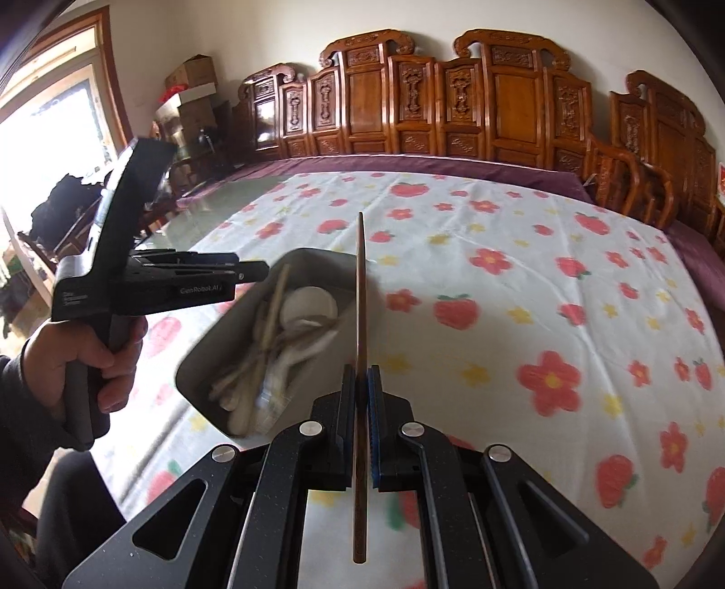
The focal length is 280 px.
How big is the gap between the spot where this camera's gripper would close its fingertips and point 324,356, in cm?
8.5

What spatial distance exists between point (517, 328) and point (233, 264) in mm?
267

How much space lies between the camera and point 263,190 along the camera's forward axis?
693mm

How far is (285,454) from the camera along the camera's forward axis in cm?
6.8

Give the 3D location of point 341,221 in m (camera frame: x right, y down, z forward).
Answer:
(-0.034, -0.146, 0.467)

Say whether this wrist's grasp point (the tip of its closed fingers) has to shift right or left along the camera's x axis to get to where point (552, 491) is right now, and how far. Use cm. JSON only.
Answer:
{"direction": "right", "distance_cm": 4.8}

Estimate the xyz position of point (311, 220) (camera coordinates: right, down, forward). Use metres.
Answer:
(-0.090, -0.157, 0.491)

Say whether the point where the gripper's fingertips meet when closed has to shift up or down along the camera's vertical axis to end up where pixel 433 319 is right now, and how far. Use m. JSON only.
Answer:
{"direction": "up", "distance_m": 0.023}

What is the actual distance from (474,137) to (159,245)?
1229mm

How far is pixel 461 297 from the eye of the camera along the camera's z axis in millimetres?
296

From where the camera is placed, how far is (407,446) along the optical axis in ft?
0.249

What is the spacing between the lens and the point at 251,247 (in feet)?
1.505

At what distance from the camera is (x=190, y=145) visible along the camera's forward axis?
138.0 cm

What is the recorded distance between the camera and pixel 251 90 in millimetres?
1309

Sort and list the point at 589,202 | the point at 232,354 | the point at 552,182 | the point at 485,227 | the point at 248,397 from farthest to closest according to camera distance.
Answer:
the point at 552,182, the point at 589,202, the point at 485,227, the point at 232,354, the point at 248,397

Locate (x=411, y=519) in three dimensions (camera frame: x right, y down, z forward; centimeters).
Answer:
(3.5, 14.9, 15.0)

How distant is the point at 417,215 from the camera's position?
1.463 feet

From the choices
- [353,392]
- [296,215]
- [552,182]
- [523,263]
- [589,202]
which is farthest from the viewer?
[552,182]

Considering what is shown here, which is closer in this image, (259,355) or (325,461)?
(325,461)

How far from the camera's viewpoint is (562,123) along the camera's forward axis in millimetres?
726

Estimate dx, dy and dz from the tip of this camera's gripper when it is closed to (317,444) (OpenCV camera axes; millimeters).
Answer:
(-14, 5, -53)

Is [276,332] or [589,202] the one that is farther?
[589,202]

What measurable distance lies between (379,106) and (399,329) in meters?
1.267

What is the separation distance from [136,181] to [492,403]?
29.1 centimetres

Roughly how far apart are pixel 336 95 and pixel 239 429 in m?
1.514

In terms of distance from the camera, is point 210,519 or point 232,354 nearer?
point 210,519

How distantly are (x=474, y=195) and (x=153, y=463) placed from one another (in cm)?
64.5
